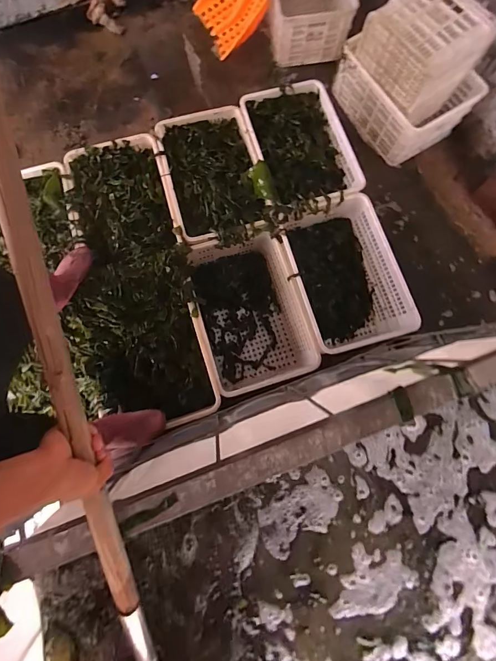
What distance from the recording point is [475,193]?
166.1 centimetres

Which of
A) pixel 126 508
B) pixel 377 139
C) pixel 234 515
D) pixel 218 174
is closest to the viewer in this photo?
pixel 126 508

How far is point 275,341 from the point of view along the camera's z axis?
152.4cm

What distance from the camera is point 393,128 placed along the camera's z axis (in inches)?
58.92

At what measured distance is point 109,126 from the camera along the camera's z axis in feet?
4.954

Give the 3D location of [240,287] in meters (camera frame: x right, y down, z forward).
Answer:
(-0.040, -0.198, 1.514)

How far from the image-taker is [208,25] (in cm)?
164.4

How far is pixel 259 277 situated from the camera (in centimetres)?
151.0

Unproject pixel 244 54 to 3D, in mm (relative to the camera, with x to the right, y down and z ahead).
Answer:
(-15, -1425, 1644)

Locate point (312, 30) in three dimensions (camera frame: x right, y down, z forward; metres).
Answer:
(0.302, -1.398, 1.488)

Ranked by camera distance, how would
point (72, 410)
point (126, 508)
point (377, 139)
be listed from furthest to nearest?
point (377, 139)
point (126, 508)
point (72, 410)

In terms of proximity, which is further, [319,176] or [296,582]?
[319,176]

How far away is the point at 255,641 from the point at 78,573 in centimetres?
37.3

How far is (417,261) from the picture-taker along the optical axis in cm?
166.6

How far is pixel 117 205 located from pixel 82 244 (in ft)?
0.616

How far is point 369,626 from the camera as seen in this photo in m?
0.910

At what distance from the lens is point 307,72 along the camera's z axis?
168.5 centimetres

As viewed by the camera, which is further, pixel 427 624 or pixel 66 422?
pixel 427 624

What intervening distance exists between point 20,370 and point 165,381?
18.51 inches

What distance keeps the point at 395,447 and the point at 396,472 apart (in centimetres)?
5.1

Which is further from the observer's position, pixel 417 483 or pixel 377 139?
pixel 377 139

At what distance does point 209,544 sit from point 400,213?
4.806 ft

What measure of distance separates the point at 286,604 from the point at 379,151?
1.699 meters
